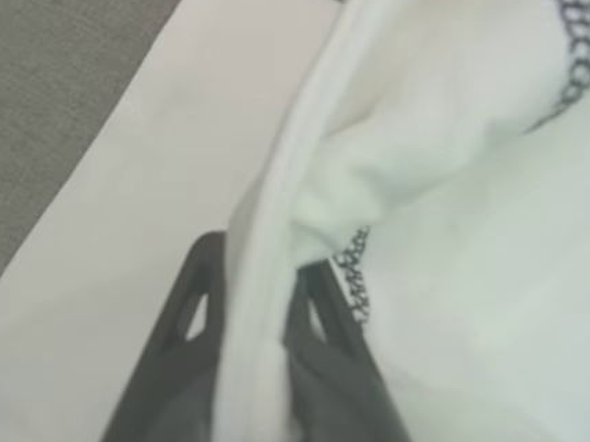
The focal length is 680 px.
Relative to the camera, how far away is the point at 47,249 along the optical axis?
0.218 m

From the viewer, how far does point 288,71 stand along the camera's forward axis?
0.235m

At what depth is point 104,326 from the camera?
21.2 cm

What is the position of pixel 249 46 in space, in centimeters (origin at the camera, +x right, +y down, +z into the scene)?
(-1.6, -6.2, 23.8)

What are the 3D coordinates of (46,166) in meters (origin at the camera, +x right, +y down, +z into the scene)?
(-0.085, -0.018, 0.226)

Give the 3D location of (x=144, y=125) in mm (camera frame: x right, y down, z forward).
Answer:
(-51, -33, 229)

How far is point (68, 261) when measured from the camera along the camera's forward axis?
0.217 metres

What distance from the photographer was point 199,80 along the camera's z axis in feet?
0.767

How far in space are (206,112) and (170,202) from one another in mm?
34

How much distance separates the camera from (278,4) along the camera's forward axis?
0.243 metres

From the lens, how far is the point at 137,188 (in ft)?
0.734

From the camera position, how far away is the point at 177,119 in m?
0.230

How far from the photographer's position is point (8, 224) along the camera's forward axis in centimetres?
22.1
